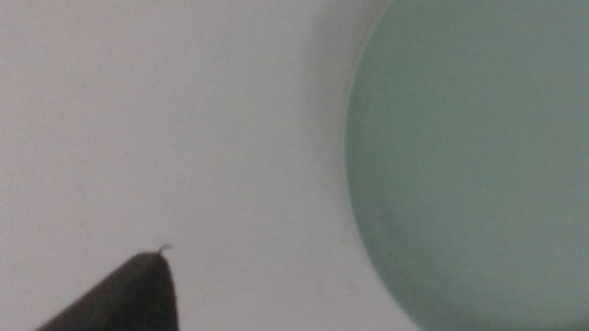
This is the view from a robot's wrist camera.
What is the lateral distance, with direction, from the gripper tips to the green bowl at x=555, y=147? It's 7.3 cm to the right.
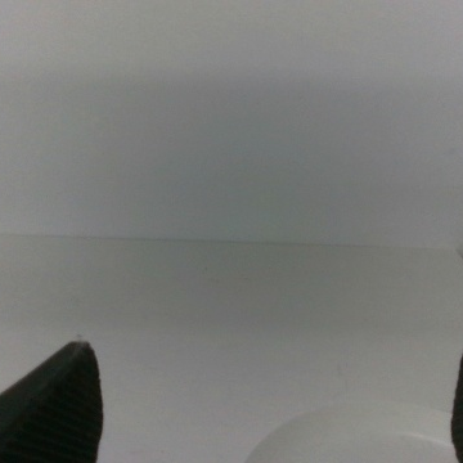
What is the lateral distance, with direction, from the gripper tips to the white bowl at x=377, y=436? It's 7.5 cm to the right.
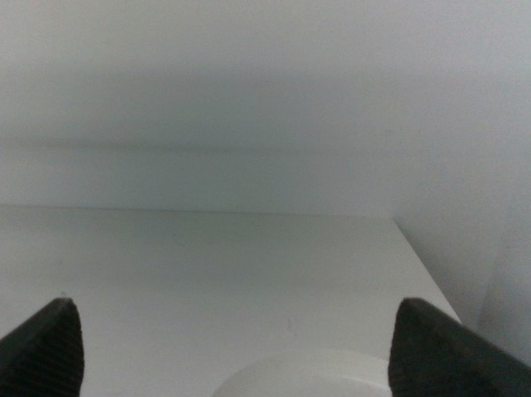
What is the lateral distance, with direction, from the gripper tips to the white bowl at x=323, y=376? It's 7.5 cm to the right.
